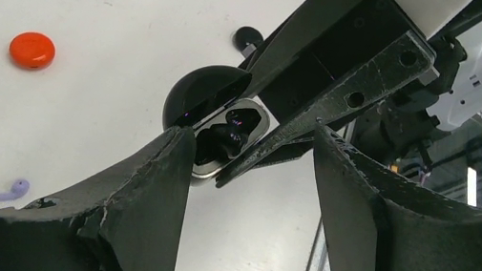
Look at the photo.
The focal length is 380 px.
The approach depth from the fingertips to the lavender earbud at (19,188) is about 3 in.
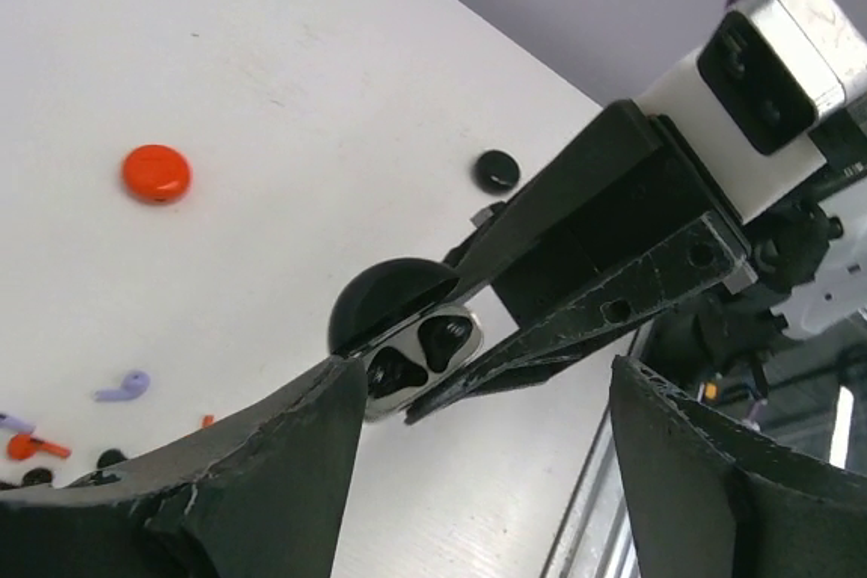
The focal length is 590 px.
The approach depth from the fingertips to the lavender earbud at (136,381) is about 5 in.
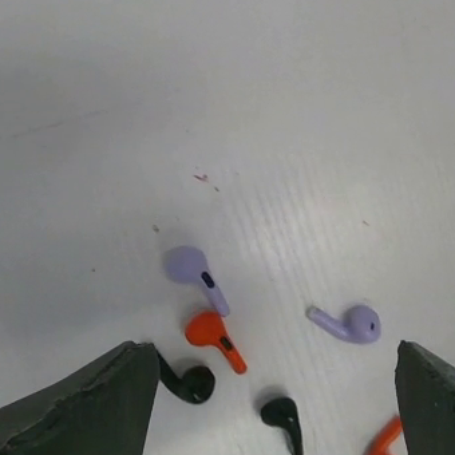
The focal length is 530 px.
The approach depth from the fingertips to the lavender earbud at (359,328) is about 2 in.
